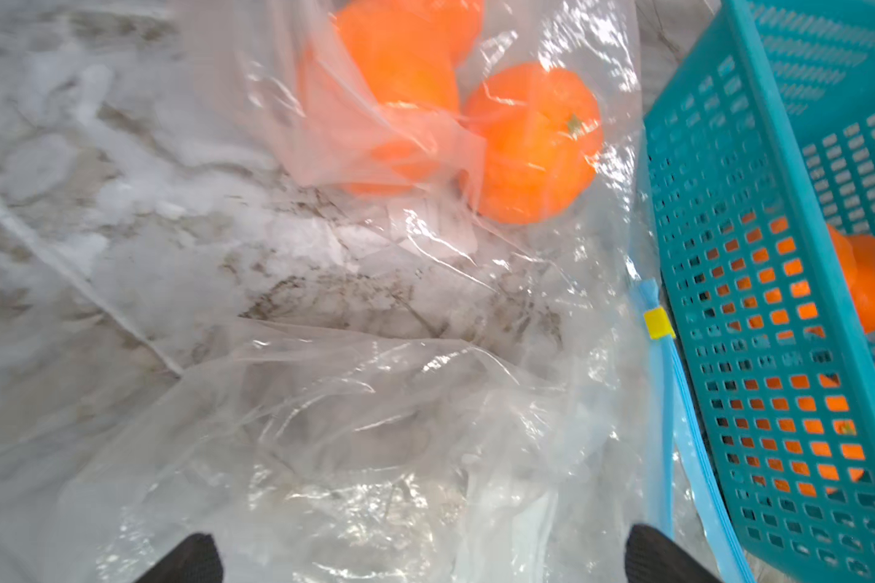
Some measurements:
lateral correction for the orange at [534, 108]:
2.0 inches to the right
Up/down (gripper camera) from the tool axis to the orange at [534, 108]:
up
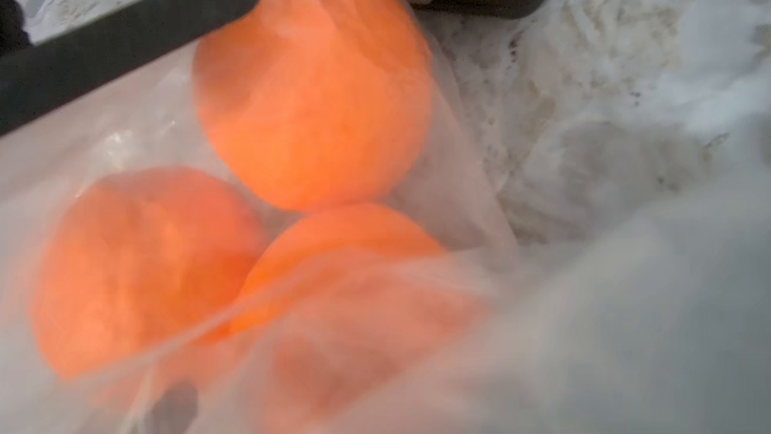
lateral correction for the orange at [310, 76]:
0.3 inches to the left
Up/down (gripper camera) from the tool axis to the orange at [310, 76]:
up
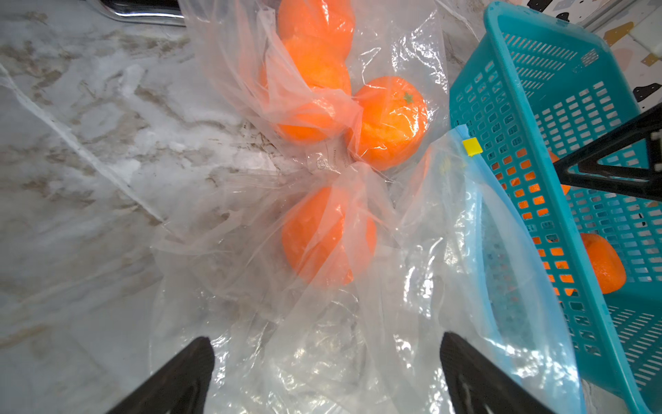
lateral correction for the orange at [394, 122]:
2.1 inches to the right
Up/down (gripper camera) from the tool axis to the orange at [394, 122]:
up
